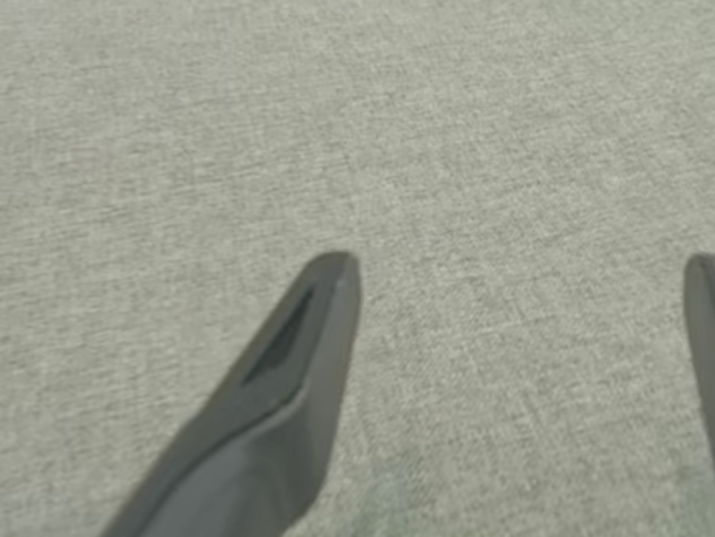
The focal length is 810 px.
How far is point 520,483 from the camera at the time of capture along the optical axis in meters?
0.124

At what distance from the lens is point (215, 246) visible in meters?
0.168

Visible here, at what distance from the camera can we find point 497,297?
0.494 feet

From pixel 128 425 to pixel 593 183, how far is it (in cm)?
10.3

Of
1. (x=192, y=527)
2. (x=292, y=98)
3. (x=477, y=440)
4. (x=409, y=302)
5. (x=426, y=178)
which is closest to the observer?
(x=192, y=527)

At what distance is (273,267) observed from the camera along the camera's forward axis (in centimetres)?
16.3

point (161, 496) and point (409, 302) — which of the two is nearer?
point (161, 496)

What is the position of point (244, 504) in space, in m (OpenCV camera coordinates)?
(-0.010, 0.021, 0.076)

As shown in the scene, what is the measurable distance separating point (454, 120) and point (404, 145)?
16 mm

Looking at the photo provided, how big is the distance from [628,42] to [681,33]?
17mm

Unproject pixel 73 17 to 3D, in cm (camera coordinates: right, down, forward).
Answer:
(-8.4, -7.6, 25.7)

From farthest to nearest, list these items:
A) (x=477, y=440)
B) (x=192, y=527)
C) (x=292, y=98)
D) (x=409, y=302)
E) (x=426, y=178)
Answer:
(x=292, y=98) > (x=426, y=178) > (x=409, y=302) > (x=477, y=440) > (x=192, y=527)

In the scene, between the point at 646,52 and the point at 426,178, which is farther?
the point at 646,52

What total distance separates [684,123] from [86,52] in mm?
162

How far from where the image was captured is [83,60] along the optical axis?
0.758ft

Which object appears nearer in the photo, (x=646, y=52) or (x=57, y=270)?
(x=57, y=270)

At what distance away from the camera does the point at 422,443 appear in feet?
0.430

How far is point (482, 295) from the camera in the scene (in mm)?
152

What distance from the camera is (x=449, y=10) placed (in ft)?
0.784

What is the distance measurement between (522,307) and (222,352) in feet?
0.177

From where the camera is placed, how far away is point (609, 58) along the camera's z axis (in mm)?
209

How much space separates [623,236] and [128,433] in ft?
0.321

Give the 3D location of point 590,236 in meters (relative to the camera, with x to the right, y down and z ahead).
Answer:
(0.047, -0.007, 0.160)
